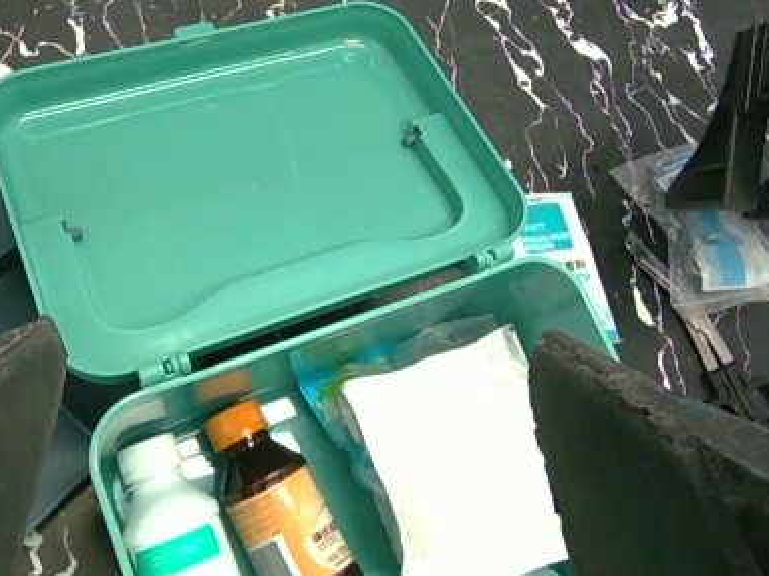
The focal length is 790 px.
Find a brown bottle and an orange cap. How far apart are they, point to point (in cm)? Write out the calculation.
Brown bottle: at (282, 518), depth: about 35.2 cm
Orange cap: at (238, 421), depth: about 37.3 cm
Difference across the image: about 4.4 cm
Depth difference = 37.3 - 35.2 = 2.1 cm
Distance = sqrt(difference across the image^2 + depth difference^2) = sqrt(4.4^2 + 2.1^2) = 4.9 cm
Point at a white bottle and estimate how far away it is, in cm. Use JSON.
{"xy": [176, 534], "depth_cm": 34.0}
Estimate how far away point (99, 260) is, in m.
0.333
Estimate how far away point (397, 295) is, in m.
0.354
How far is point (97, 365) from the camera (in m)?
0.293
